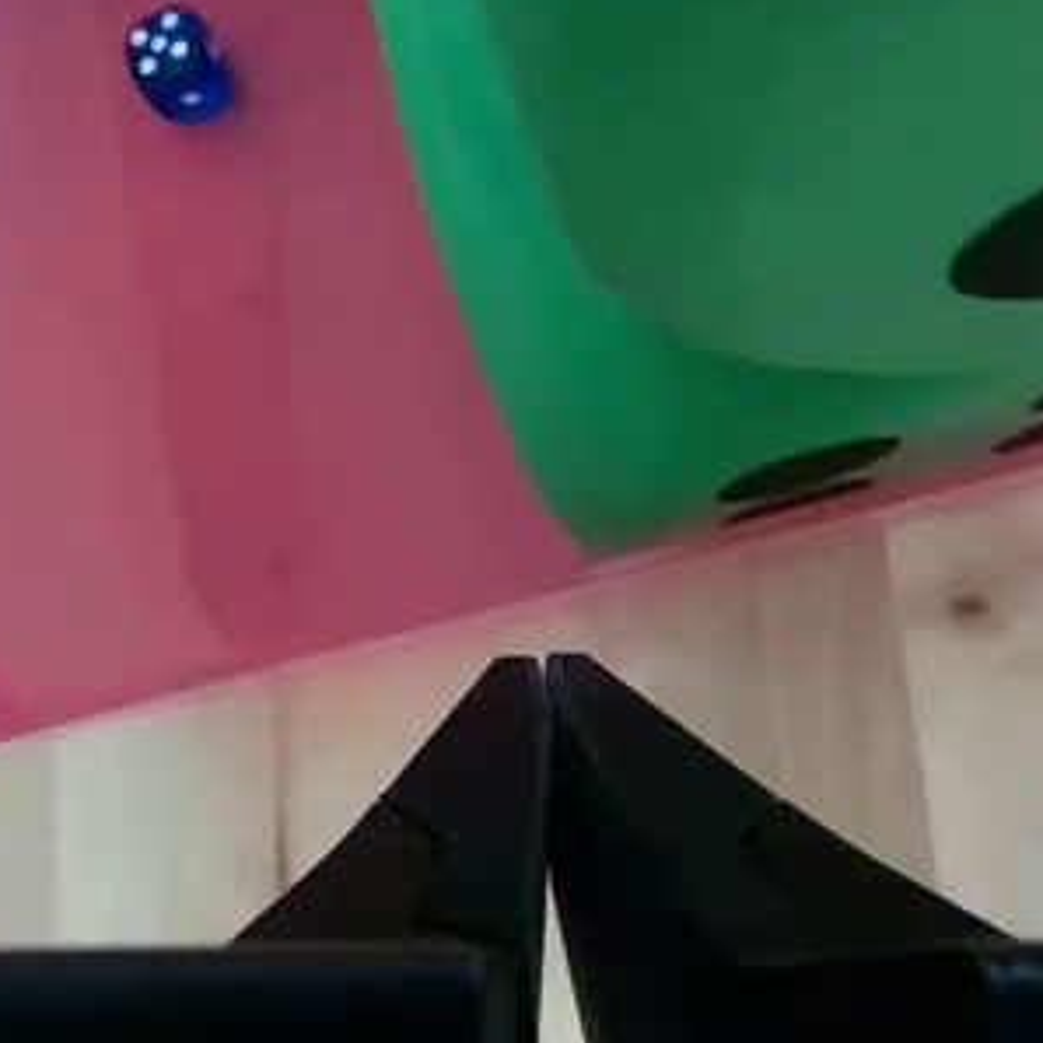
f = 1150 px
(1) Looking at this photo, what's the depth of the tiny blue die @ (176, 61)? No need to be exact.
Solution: 7in
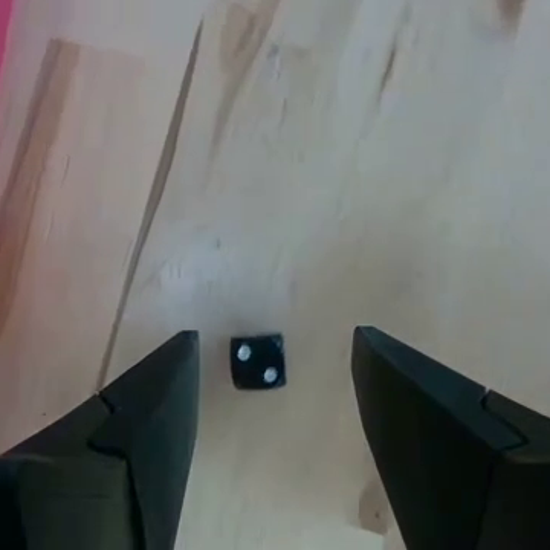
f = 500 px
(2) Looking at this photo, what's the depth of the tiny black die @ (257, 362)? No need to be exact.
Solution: 5in
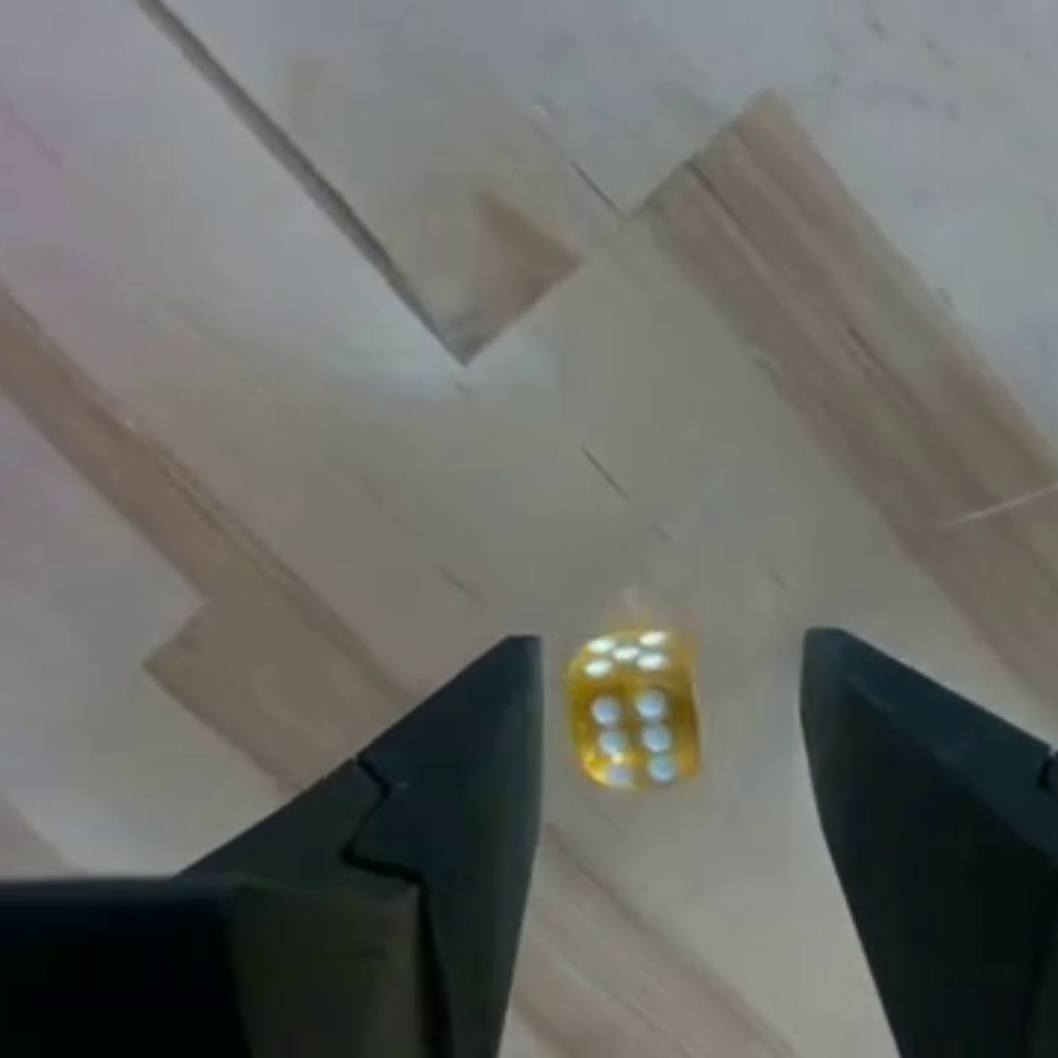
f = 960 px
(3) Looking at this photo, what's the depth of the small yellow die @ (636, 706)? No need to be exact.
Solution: 4in
